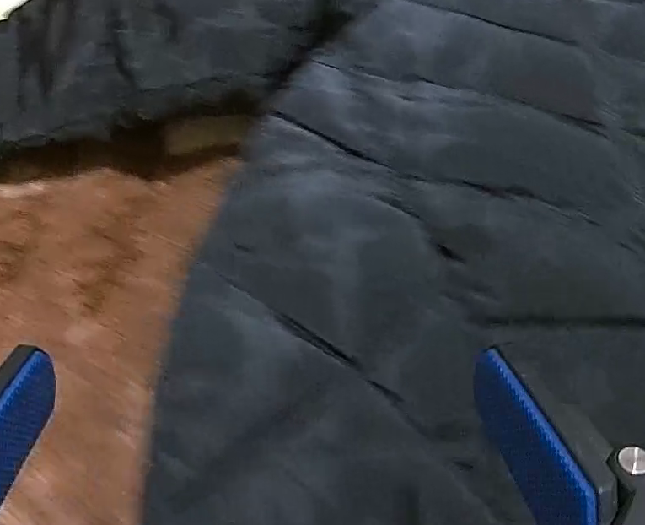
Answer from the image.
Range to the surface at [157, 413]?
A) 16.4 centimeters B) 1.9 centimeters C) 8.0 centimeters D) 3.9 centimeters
A) 16.4 centimeters
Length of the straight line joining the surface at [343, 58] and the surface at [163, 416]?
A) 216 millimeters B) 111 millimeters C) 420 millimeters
A) 216 millimeters
